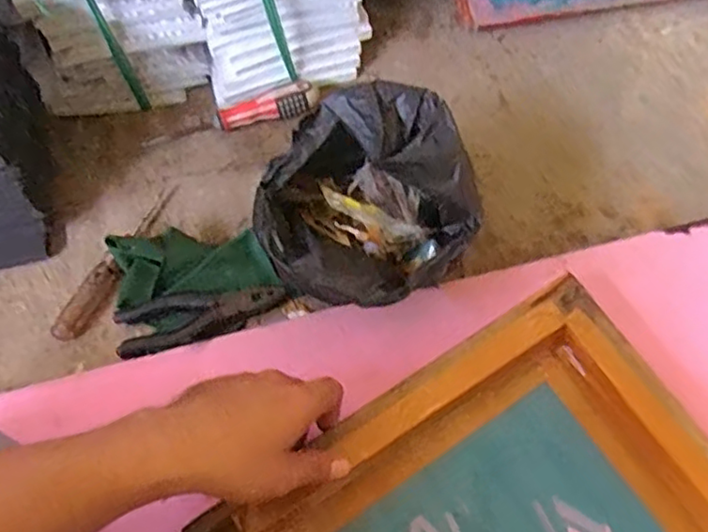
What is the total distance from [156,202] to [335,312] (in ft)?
0.693

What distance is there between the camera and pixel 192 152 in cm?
64.6

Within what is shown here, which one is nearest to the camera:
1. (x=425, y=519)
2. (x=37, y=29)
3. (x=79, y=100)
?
(x=425, y=519)

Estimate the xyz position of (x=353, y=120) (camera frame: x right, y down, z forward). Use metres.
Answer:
(0.000, -0.113, 0.496)

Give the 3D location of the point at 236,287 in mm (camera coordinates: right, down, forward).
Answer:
(-105, 19, 575)

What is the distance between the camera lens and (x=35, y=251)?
619mm

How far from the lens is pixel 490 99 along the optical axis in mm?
689

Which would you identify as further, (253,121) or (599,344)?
(253,121)

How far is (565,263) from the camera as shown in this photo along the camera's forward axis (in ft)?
1.882

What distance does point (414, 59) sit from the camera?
0.696 m

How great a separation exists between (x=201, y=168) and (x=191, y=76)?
0.331 ft

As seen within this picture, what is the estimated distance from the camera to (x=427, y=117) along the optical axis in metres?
0.490

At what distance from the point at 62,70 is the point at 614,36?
58.1 centimetres

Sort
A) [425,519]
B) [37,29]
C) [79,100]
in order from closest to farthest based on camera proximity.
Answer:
[425,519], [37,29], [79,100]

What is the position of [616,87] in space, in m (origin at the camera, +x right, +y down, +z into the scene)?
(0.289, -0.196, 0.691)

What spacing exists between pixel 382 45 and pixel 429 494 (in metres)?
0.469

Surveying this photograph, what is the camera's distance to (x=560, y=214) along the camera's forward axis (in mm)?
633

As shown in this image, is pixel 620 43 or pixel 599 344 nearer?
pixel 599 344

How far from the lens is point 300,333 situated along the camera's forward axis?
1.821 feet

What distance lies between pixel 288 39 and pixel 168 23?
116mm

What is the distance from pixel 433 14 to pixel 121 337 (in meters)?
0.473

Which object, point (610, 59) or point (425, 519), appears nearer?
point (425, 519)

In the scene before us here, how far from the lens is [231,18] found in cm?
60.0
